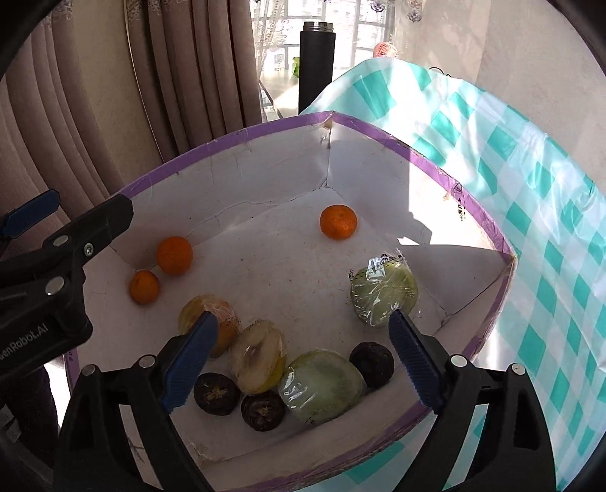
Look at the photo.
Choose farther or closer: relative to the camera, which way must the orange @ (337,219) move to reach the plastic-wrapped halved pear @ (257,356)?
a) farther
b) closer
b
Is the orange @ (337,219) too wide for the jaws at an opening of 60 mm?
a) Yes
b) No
b
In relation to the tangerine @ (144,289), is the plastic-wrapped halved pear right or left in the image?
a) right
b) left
a
